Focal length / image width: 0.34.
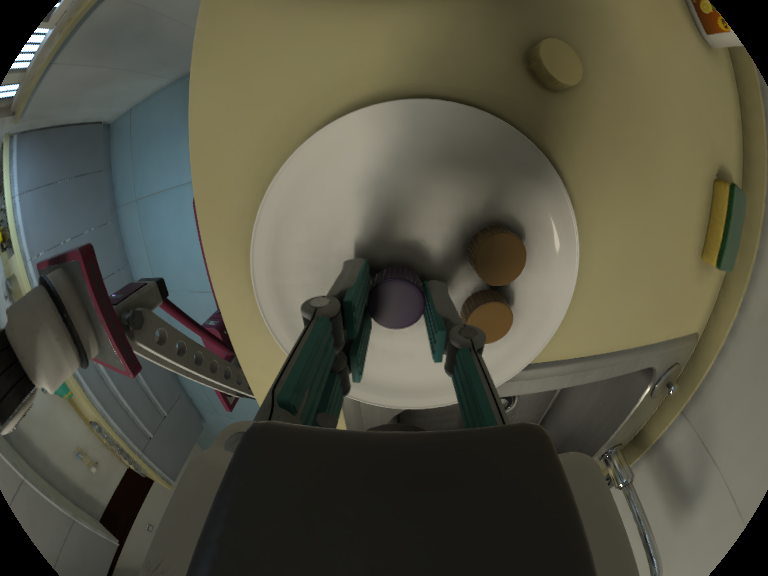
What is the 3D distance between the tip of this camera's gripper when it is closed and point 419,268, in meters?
0.032

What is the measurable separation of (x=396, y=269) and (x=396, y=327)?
31mm

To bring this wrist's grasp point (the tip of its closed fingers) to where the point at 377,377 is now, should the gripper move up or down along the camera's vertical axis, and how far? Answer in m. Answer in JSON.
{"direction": "down", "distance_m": 0.053}

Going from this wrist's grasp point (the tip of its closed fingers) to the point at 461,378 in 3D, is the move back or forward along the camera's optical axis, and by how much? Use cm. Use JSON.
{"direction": "back", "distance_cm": 4.7}

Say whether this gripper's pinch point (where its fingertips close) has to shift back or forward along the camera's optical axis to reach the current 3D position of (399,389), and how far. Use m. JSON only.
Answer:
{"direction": "forward", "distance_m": 0.051}

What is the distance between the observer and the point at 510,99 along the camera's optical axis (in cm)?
10.8

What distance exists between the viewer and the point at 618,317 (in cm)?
16.5

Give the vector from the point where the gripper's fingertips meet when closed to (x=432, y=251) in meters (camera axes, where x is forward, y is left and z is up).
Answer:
(0.013, -0.021, 0.032)

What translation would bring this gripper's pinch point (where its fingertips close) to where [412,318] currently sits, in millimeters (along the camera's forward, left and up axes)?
(6, -9, -4)

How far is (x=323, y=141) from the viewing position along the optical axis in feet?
0.361

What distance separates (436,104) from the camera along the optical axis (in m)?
0.099

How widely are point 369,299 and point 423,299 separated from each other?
2.8 cm

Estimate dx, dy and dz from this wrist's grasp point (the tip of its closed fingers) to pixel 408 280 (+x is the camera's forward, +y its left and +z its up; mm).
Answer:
(-3, -6, 16)

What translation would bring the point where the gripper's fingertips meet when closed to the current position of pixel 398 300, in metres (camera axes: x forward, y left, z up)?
(0.001, -0.001, 0.006)

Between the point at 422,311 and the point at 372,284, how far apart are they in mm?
30

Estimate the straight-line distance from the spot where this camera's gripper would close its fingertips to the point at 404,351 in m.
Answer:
0.055

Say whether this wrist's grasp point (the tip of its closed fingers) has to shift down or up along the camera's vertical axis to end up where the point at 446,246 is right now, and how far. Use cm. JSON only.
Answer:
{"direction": "up", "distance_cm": 3.5}

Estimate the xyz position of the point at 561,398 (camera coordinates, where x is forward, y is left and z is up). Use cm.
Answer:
(42.5, -37.1, -23.1)

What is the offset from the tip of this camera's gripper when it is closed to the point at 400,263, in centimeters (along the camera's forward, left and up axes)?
(1.7, -0.3, 2.6)

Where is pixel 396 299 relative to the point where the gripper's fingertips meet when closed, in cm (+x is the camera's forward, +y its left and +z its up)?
(0.1, 0.0, 0.6)
